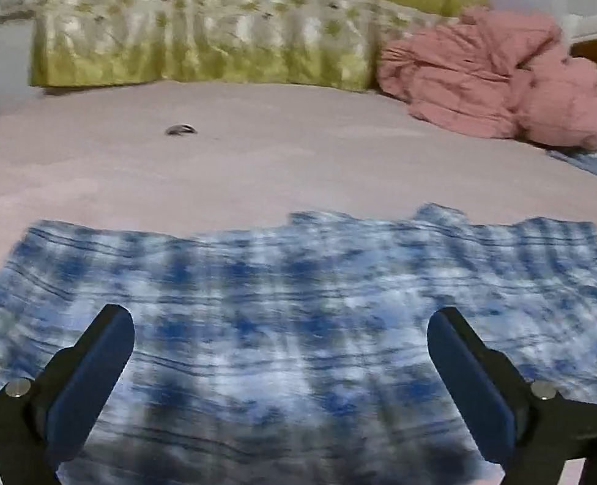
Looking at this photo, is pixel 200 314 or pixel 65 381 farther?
pixel 200 314

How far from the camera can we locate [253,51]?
3.501 feet

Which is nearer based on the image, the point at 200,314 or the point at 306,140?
the point at 200,314

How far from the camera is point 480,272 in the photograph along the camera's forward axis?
0.967 ft

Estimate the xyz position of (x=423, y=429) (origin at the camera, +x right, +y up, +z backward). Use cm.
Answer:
(6.3, -9.5, -16.5)

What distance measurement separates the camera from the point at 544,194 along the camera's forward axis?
0.531m

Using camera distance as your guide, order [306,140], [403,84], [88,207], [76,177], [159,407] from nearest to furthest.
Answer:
[159,407], [88,207], [76,177], [306,140], [403,84]

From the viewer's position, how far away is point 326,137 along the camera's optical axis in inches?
26.50

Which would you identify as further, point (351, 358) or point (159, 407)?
point (351, 358)

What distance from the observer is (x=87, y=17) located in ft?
2.789

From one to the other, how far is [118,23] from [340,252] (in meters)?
1.074

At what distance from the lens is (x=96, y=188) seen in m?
0.416

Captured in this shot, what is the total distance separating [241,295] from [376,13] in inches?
44.21

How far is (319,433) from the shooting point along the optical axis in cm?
16.4

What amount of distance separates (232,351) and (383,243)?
0.476ft

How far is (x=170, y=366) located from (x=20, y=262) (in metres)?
0.142

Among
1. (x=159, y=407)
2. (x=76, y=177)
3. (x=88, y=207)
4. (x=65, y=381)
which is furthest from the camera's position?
(x=76, y=177)

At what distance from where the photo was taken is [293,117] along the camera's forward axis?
2.566 ft

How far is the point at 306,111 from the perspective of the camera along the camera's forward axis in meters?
0.837

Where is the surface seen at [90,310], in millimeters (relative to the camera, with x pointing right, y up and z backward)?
(-137, -48, -221)

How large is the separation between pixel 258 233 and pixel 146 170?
0.860 feet

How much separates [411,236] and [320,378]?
0.507 ft

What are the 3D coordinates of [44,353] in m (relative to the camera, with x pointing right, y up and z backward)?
(-0.146, -0.069, -0.177)
